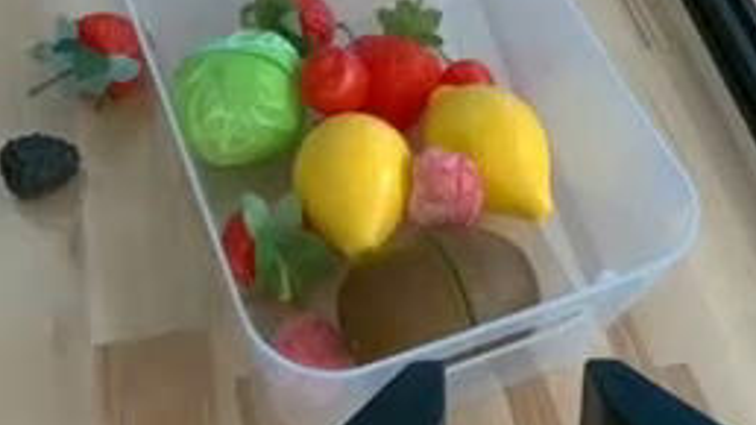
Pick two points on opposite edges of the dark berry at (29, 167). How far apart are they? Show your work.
Physical size ~ 2.7 cm
Opposite edges: (1, 177), (76, 152)
Size in the image = sqrt((76 - 1)**2 + (177 - 152)**2) = 79 px
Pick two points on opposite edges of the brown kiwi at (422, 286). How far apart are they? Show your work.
Physical size ~ 6.5 cm
Opposite edges: (338, 318), (522, 249)
Size in the image = sqrt((522 - 338)**2 + (318 - 249)**2) = 197 px
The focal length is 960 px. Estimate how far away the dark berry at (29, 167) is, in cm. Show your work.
Distance from the camera = focal length * physical size / size in the image = 960 * 2.7 / 79 = 32.8 cm
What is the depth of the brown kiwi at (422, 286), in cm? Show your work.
Distance from the camera = focal length * physical size / size in the image = 960 * 6.5 / 197 = 31.7 cm
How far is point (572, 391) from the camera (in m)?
0.334
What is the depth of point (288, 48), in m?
0.349
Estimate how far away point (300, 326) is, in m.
0.311
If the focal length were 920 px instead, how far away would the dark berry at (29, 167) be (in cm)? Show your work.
Distance from the camera = focal length * physical size / size in the image = 920 * 2.7 / 79 = 31.4 cm
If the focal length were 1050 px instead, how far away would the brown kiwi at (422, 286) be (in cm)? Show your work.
Distance from the camera = focal length * physical size / size in the image = 1050 * 6.5 / 197 = 34.6 cm
